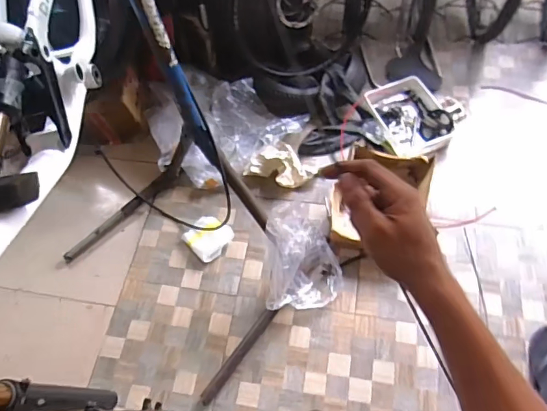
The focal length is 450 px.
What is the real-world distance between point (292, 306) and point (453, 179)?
2.621ft

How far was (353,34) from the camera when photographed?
6.057 ft

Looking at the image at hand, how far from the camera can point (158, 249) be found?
160.8cm

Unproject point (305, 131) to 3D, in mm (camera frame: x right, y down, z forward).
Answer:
(126, -298, 1801)

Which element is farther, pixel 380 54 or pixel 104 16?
pixel 380 54

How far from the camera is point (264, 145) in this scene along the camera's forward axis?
5.682ft

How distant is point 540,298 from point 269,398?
927mm

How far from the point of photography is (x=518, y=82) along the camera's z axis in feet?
6.474

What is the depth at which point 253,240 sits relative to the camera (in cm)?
162.1

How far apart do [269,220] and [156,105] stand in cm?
86.0

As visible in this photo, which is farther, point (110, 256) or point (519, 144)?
point (519, 144)

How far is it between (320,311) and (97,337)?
72.9 centimetres

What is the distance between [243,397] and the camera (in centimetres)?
135.5

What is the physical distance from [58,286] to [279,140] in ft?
3.128

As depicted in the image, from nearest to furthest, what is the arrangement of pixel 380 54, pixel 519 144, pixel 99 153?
pixel 99 153 < pixel 519 144 < pixel 380 54

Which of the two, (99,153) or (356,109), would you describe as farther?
(356,109)

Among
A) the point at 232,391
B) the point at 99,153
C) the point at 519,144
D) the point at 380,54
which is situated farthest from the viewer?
the point at 380,54

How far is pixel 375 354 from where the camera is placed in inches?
54.74

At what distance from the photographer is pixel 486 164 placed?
1.726 meters

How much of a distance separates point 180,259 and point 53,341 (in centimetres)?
47.4

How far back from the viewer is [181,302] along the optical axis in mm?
1523

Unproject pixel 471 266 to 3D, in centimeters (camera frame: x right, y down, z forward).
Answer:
(67.0, 20.5, 152.0)

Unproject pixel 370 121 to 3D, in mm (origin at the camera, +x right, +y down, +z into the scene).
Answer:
(383, -332, 1775)
